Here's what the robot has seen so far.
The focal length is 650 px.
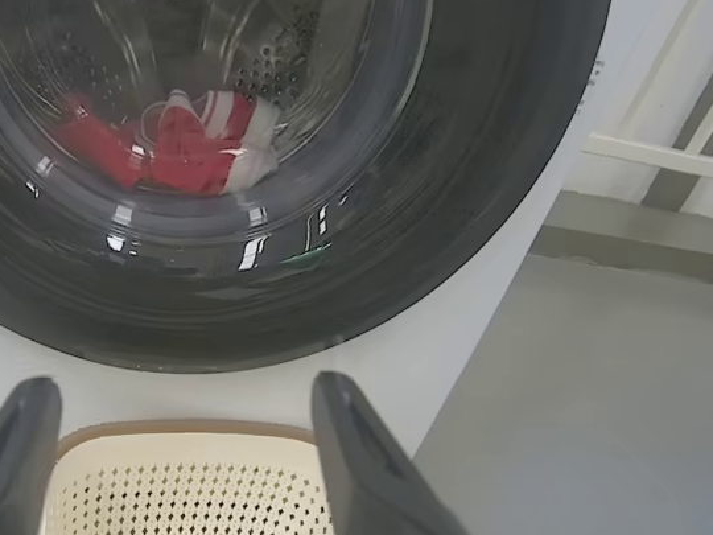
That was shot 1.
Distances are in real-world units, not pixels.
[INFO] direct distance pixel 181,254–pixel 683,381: 37.6 inches
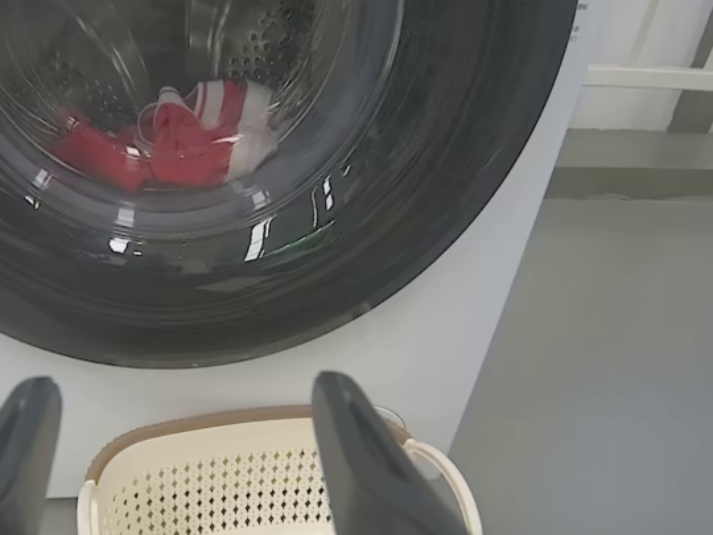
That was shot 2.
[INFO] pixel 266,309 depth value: 18.4 inches
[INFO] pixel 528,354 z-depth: 37.2 inches
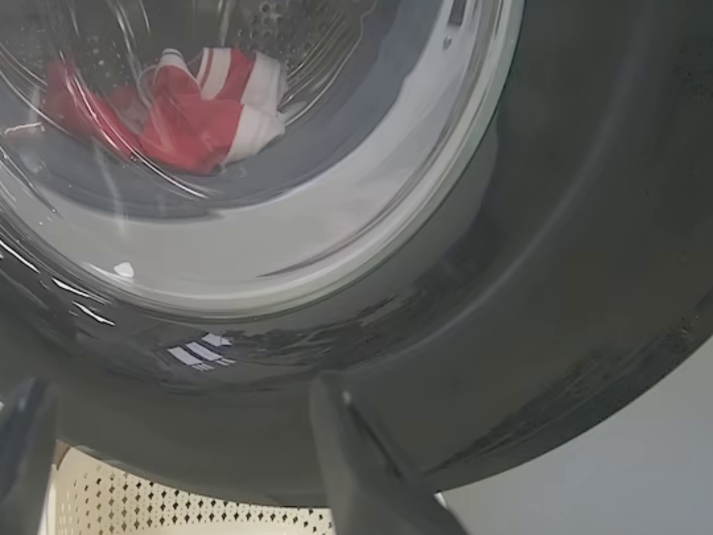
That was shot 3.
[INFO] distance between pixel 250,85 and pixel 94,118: 4.7 inches
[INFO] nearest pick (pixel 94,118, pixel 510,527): pixel 94,118
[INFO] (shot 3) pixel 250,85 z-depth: 18.9 inches
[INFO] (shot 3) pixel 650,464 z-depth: 33.1 inches
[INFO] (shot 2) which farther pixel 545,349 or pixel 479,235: pixel 545,349
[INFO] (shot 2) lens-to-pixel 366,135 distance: 17.5 inches
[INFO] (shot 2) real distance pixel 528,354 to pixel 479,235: 17.6 inches
